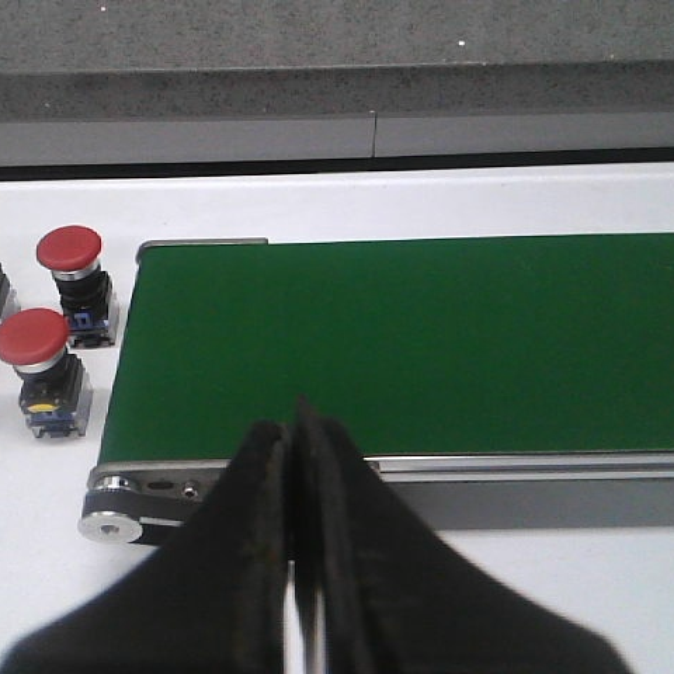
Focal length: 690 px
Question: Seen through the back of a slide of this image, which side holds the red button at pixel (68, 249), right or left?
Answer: right

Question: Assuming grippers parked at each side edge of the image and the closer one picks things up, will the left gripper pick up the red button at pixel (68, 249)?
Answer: yes

